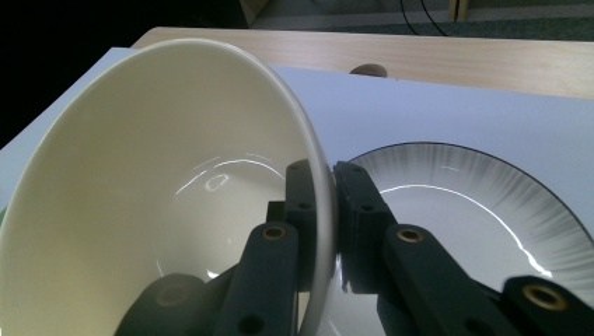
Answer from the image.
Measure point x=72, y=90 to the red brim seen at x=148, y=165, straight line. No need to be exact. Not visible.
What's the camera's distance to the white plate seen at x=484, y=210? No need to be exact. About 9 inches.
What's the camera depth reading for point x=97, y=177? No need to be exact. About 6 inches.
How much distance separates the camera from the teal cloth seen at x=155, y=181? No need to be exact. No teal cloth in view.
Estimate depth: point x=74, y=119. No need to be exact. About 5 inches.
